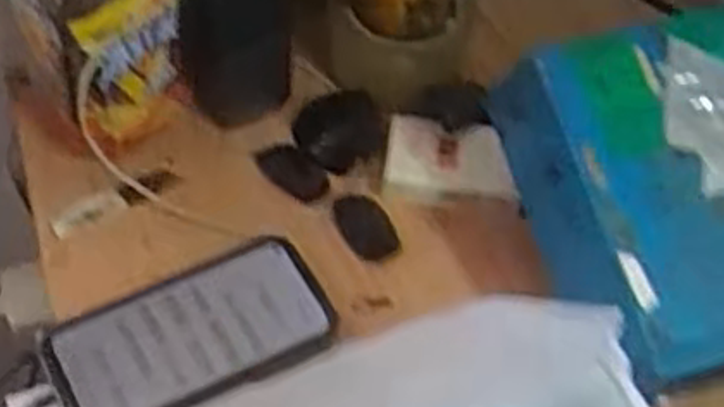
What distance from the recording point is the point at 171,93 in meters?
0.68

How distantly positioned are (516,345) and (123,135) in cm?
30.6

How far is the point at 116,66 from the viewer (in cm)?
62.5

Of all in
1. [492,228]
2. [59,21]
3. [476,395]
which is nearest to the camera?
[476,395]

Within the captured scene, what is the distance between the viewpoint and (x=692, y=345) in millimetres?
545

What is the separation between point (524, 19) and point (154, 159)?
32.1 centimetres

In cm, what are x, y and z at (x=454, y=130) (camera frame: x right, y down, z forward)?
(6.1, -4.8, 70.6)

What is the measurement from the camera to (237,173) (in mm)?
699

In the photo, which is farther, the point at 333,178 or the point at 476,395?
the point at 333,178

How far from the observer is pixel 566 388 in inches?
19.32

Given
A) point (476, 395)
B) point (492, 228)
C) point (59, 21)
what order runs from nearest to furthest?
point (476, 395) → point (59, 21) → point (492, 228)

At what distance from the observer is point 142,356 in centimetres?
61.4

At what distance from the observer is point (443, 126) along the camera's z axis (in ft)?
2.31

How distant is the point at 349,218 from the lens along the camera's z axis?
0.68 metres

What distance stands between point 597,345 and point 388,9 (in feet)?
0.98

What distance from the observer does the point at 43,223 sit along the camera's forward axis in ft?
2.21

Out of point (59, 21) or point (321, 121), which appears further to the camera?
point (321, 121)

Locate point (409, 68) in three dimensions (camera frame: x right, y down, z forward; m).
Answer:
(0.032, -0.090, 0.717)

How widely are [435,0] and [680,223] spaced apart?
219 millimetres

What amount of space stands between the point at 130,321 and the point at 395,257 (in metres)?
0.17

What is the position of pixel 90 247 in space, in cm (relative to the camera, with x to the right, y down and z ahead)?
(-17.4, 2.8, 67.7)

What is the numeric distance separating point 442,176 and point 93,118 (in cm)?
22.1

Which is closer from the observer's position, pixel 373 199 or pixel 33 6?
pixel 33 6
